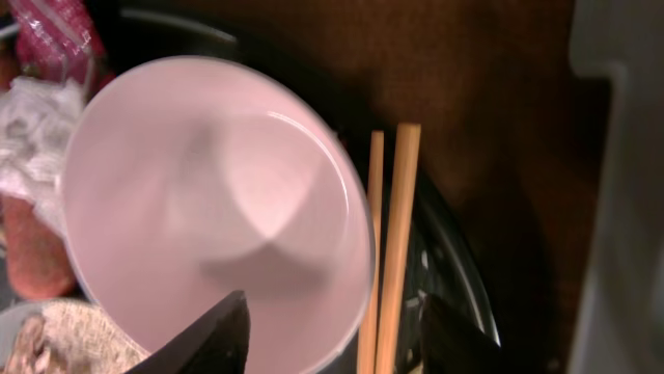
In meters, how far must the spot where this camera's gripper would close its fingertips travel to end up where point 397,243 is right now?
0.04

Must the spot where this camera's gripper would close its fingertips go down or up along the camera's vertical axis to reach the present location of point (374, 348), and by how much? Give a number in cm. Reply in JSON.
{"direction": "down", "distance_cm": 3.6}

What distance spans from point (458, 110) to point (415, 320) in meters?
0.10

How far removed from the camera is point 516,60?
12.9 centimetres

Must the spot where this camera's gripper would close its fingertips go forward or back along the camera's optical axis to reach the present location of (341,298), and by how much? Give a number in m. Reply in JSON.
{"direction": "forward", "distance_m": 0.032}

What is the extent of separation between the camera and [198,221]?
159mm

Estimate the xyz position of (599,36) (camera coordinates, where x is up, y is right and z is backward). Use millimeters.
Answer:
(54, 97, -120)

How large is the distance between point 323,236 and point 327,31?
89mm

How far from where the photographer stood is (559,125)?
0.13m

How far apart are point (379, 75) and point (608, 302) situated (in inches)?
5.19

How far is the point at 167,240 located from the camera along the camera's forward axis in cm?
15.6

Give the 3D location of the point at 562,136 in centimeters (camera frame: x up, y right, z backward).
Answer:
(1.9, 9.1, -12.9)

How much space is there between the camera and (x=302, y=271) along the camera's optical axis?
0.503 ft

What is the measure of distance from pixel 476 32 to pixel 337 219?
0.09m

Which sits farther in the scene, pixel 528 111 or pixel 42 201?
pixel 42 201

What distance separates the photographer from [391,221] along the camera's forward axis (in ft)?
0.41

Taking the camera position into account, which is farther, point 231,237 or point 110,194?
point 231,237

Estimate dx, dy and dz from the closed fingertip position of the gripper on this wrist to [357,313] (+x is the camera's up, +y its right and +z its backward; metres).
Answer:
(-0.007, 0.010, -0.016)

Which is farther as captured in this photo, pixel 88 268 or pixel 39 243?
pixel 39 243

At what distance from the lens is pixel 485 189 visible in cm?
14.0

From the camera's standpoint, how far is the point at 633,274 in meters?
0.13

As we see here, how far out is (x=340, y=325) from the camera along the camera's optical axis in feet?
0.38

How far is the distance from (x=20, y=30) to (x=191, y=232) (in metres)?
0.10

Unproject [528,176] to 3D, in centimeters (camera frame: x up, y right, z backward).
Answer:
(0.4, 8.1, -13.5)

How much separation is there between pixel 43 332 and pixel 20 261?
62 millimetres
